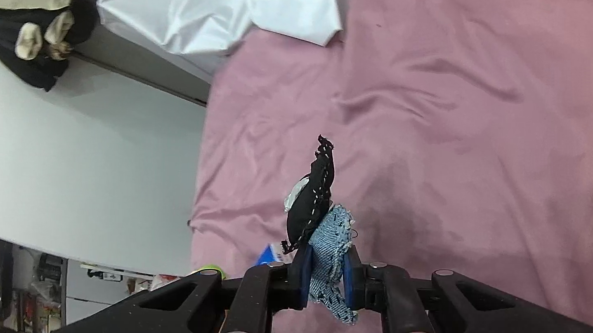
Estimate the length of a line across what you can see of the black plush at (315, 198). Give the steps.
Real size ≈ 1.6 cm
Edges: (300, 192), (330, 204)
Apparent size = √((330 − 300)² + (204 − 192)²) = 32 px
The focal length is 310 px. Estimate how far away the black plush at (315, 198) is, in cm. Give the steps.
Distance from the camera = focal length × real size ÷ apparent size = 310 × 1.6 ÷ 32 = 15.5 cm
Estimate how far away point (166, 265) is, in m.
1.25
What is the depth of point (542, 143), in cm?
15.0
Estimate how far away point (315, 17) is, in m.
0.34
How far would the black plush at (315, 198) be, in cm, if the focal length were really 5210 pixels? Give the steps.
Distance from the camera = focal length × real size ÷ apparent size = 5210 × 1.6 ÷ 32 = 260.5 cm
